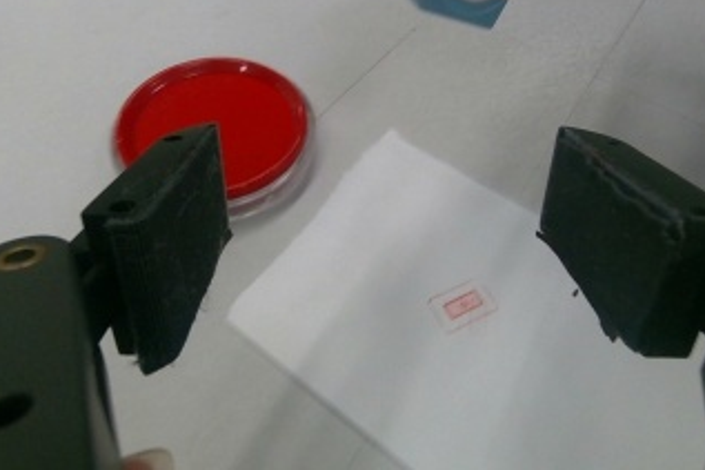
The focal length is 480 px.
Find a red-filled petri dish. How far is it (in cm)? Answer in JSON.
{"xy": [227, 92], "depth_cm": 20.3}
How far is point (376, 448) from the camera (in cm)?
14.1
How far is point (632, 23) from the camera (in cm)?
27.4
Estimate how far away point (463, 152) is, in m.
0.209
